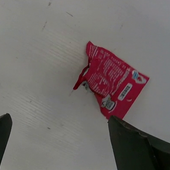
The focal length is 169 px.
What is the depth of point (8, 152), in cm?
27.8
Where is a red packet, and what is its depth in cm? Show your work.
Pixel: (113, 82)
Opposite edges: (83, 68), (133, 101)
Apparent size = √((133 − 83)² + (101 − 68)²) = 60 px
Real size ≈ 8.7 cm
Distance from the camera = focal length × real size / apparent size = 169 × 8.7 / 60 = 24.5 cm
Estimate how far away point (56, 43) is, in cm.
24.0
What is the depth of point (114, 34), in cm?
23.7
